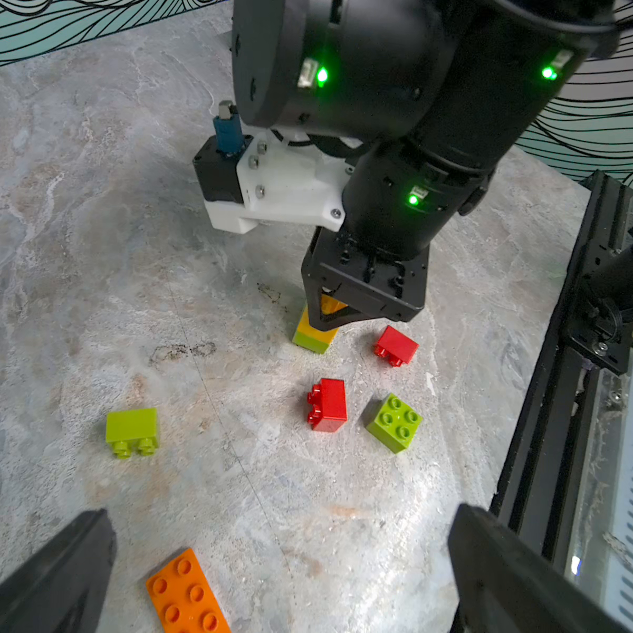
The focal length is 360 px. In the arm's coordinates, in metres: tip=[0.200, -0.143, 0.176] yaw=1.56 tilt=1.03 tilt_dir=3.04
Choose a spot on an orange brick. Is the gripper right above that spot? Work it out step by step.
Orange brick: pixel (179, 590)
Where the gripper would land: (239, 545)
Offset right in the picture ≈ -0.036 m
Offset up in the picture ≈ -0.023 m
Picture right, in the arm's axes = (cos(yaw), sin(yaw)) = (cos(1.56), sin(1.56)) = (0.011, 1.000)
Picture up, in the arm's axes = (-sin(yaw), cos(yaw)) = (-1.000, 0.011)
Move = offset right × picture right + offset up × picture up = -0.036 × (0.011, 1.000) + (-0.023) × (-1.000, 0.011) = (0.023, -0.036) m
Goal = tip + move = (0.200, -0.143) + (0.023, -0.036) = (0.223, -0.179) m
Length of the move = √(0.023² + (-0.036)²) = 0.043 m
Lined up (within 0.02 m)? 0.043 ≥ 0.02, so no
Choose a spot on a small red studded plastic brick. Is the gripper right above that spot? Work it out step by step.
Small red studded plastic brick: pixel (326, 399)
Where the gripper would land: (239, 545)
Offset right in the picture ≈ 0.061 m
Offset up in the picture ≈ 0.092 m
Picture right, in the arm's axes = (cos(yaw), sin(yaw)) = (cos(1.56), sin(1.56)) = (0.011, 1.000)
Picture up, in the arm's axes = (-sin(yaw), cos(yaw)) = (-1.000, 0.011)
Move = offset right × picture right + offset up × picture up = 0.061 × (0.011, 1.000) + 0.092 × (-1.000, 0.011) = (-0.091, 0.062) m
Goal = tip + move = (0.200, -0.143) + (-0.091, 0.062) = (0.109, -0.081) m
Length of the move = √((-0.091)² + 0.062²) = 0.110 m
Lined up (within 0.02 m)? 0.110 ≥ 0.02, so no
